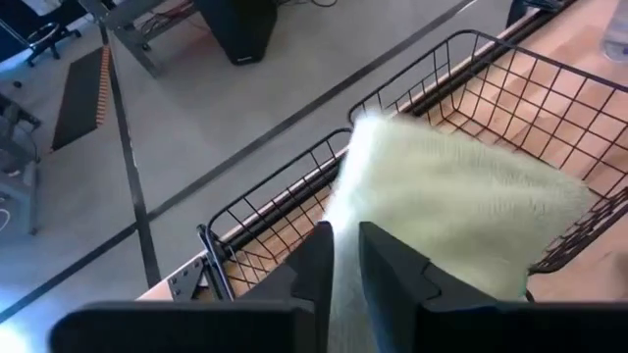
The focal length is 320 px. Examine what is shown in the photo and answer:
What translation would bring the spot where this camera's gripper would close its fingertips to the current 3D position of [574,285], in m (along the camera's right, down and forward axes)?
(0.277, 0.099, 0.241)

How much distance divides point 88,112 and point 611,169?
11.171ft

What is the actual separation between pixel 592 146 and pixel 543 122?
2.72 inches

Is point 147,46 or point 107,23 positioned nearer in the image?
point 107,23

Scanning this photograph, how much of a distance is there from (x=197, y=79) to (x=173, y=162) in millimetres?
812

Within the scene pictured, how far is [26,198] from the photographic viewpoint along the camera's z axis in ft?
7.306

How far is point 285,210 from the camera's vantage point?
521mm

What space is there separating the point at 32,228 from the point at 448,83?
8.871 feet

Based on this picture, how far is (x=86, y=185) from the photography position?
2.211m

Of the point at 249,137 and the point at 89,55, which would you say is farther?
the point at 89,55

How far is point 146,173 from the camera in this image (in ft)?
6.843

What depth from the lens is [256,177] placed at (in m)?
1.763

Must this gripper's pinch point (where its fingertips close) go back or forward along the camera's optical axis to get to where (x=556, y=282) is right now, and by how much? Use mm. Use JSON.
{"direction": "forward", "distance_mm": 247}

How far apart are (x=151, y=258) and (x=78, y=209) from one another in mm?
859

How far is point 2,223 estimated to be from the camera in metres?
2.232

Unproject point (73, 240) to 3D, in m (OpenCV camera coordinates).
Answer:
(-1.511, 0.378, 1.951)

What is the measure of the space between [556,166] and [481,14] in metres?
1.956

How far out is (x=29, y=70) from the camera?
370.9 centimetres

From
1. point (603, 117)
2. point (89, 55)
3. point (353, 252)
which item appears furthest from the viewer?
point (89, 55)

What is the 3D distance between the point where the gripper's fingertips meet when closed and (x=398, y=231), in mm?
24

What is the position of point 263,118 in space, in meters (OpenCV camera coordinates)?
(-0.339, -0.393, 2.023)

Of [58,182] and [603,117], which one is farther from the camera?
[58,182]

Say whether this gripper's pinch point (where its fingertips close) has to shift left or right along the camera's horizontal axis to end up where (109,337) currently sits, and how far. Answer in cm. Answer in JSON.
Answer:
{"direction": "left", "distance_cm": 3.4}

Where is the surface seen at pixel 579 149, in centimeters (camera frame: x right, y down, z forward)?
(33.6, -3.9, 40.3)

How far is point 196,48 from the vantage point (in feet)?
9.093

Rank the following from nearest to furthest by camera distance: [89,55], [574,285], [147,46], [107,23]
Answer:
[574,285]
[107,23]
[147,46]
[89,55]

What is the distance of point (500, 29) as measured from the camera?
71.86 inches
